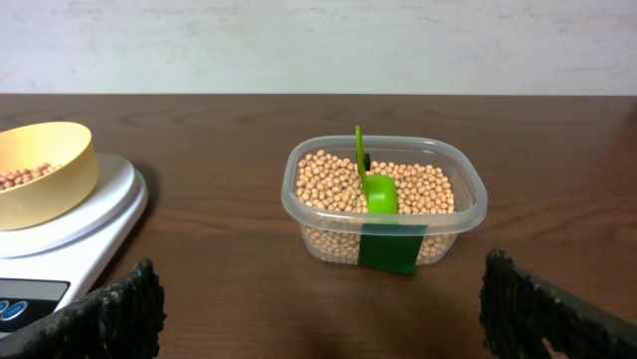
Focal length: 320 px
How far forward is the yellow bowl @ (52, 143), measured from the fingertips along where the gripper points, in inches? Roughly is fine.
9
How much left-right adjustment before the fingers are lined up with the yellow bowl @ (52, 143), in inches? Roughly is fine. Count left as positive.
10
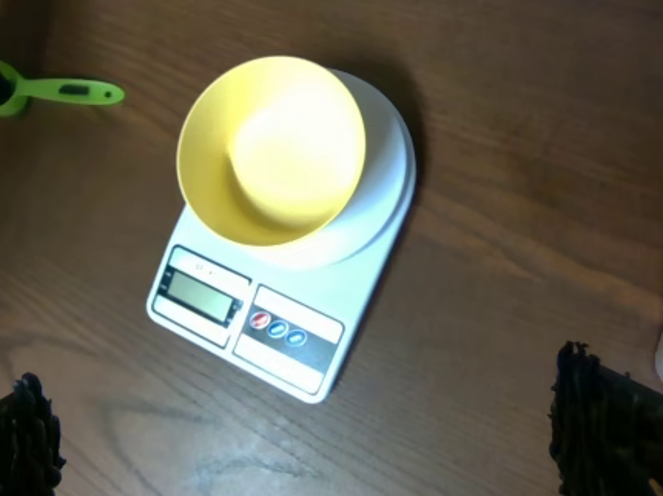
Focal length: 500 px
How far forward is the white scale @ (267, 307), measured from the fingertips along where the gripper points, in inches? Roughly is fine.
9
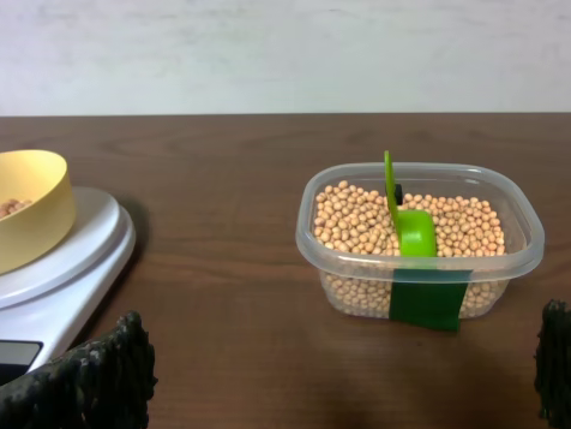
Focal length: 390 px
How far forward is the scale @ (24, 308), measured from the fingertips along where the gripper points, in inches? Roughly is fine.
6
